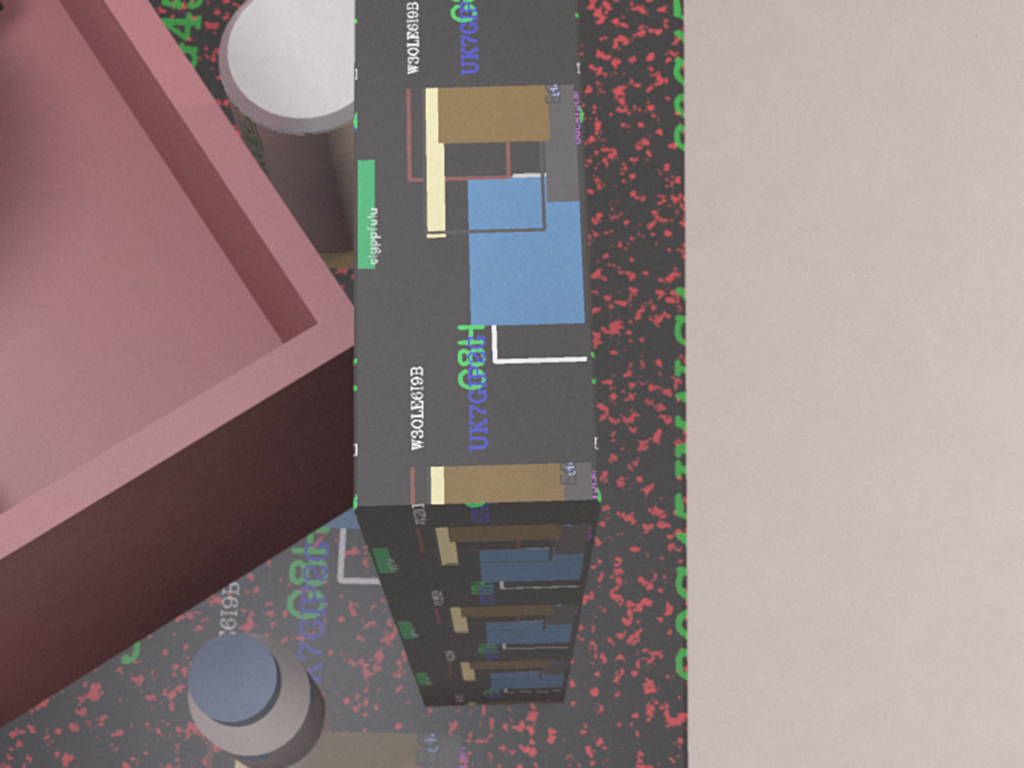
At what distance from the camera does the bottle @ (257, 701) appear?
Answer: 22.6 in
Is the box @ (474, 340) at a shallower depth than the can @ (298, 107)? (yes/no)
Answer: yes
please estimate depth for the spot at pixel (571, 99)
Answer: 16.3 in
